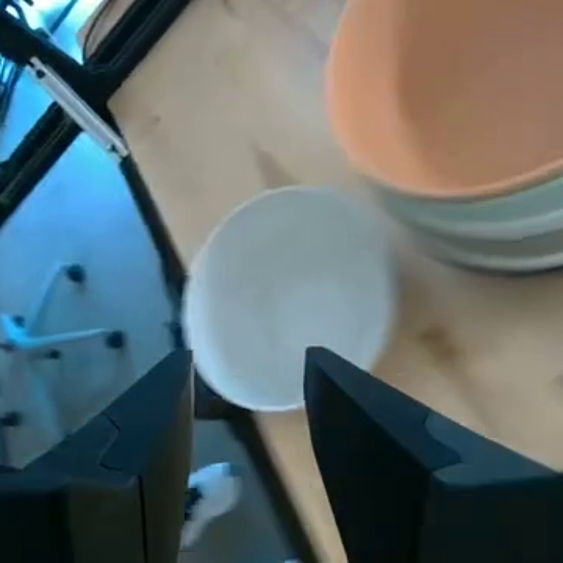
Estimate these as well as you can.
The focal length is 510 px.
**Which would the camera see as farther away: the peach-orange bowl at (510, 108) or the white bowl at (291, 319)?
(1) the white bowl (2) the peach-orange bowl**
1

